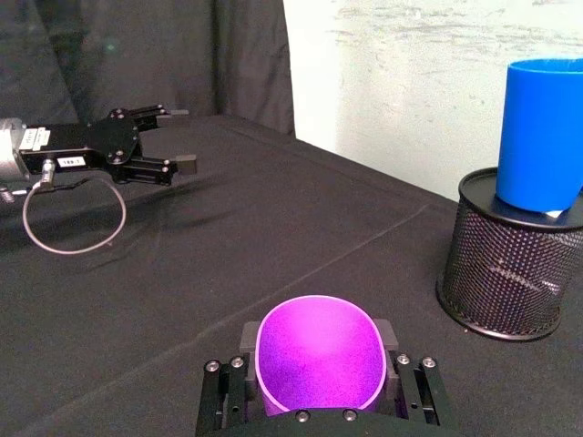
lens-to-spot at pixel (364,86) distance:
34 inches
depth to the purple cup at (320,352):
7 inches
depth reading for the spot at pixel (394,292):
12 inches
